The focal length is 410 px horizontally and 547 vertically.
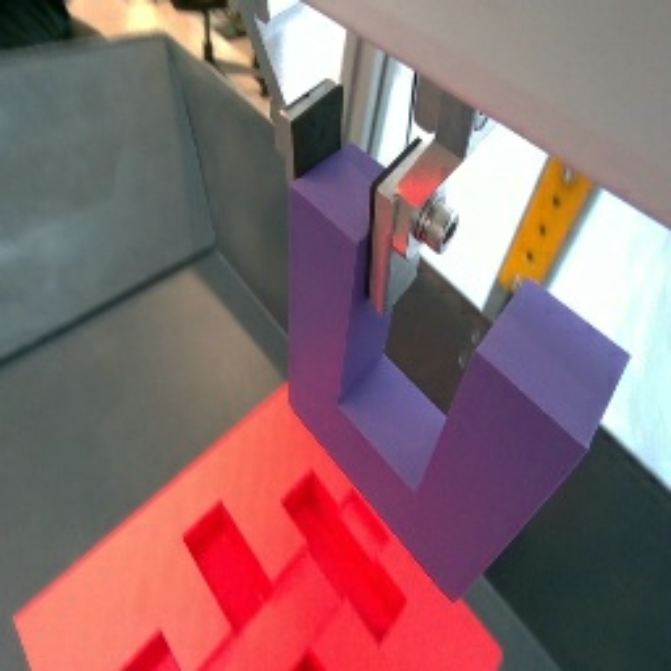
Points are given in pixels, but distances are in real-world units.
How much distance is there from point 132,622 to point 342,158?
0.256m

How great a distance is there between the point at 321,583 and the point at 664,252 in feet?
1.027

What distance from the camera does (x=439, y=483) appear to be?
0.140m

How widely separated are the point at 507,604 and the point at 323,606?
0.174 m

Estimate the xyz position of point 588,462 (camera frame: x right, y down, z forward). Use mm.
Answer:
(189, 70, 295)

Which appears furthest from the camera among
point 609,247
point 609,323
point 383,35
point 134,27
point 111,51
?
point 134,27

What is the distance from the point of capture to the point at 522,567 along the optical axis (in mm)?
340

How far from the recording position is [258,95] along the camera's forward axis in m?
2.415

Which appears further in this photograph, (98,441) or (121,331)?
(121,331)

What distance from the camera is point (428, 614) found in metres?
0.290

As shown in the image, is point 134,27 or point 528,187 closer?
point 528,187

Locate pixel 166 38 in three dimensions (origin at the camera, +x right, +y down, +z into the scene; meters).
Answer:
(-0.203, -0.280, 0.510)

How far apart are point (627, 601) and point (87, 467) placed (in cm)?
44.0

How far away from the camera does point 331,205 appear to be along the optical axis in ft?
0.424

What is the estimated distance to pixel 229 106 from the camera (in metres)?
0.467

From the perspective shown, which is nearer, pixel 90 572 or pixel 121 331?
pixel 90 572

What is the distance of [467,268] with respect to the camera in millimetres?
377

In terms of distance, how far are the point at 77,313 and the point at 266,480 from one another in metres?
0.270

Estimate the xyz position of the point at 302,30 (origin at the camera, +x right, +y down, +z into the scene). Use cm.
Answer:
(-0.8, -7.0, 12.5)

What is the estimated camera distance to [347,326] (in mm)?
142

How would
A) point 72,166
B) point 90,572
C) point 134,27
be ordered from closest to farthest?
point 90,572, point 72,166, point 134,27

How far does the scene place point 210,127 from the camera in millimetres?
497

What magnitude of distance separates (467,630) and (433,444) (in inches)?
7.23
